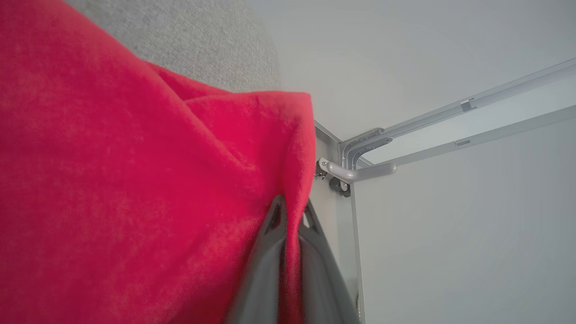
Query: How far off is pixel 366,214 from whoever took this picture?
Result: 69.5 centimeters
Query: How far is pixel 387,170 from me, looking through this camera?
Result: 68.3 centimeters
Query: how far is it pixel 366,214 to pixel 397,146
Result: 25.5 centimeters
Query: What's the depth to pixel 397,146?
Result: 73.7 centimeters
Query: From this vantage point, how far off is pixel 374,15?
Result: 42.5 centimeters
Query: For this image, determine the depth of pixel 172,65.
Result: 12.0 centimeters
